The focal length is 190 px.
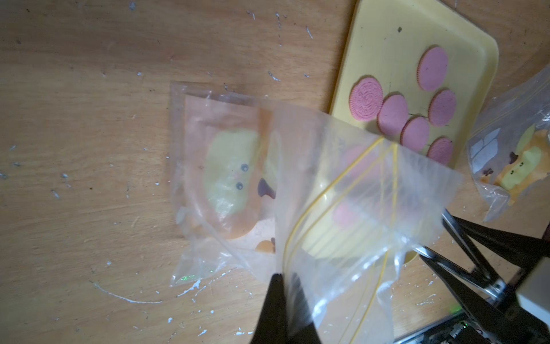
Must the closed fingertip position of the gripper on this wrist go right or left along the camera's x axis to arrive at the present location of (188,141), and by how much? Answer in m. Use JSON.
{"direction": "left", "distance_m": 0.083}

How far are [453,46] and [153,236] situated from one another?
39.8 centimetres

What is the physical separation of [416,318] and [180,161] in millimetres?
546

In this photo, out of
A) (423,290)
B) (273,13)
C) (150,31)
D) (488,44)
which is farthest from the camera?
(423,290)

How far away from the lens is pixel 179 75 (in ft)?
0.519

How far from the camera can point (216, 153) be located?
0.184m

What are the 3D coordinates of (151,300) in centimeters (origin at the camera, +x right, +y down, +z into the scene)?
(-14.0, 12.9, 20.9)

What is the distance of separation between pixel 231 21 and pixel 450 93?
0.283 meters

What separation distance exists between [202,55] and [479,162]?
0.438 metres

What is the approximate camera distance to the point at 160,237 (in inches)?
7.56

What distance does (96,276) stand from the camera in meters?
0.183

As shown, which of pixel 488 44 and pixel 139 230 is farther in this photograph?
pixel 488 44

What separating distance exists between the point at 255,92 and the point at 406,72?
0.181 meters

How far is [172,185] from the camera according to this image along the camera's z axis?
0.594 ft

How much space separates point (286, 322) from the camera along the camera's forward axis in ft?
0.225

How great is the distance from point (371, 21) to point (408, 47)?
0.187 ft

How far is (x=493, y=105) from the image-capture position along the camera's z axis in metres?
0.292

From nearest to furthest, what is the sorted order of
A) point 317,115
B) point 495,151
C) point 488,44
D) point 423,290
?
point 317,115 < point 488,44 < point 495,151 < point 423,290

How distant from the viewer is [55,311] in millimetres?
180

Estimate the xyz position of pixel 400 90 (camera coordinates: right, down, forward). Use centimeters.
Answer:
(14.4, -9.4, 23.1)

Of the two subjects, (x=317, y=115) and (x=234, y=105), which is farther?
(x=317, y=115)

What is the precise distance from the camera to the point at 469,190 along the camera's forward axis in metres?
0.338

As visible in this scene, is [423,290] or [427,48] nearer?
[427,48]

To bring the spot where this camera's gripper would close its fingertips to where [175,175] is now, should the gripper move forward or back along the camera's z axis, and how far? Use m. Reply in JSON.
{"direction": "forward", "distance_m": 0.084}

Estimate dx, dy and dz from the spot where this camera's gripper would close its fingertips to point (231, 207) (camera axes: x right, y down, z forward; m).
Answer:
(-0.052, -0.016, 0.109)

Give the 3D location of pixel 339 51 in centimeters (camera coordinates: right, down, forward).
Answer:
(5.9, -11.6, 19.4)

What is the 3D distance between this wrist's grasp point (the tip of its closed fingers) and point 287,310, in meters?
0.023
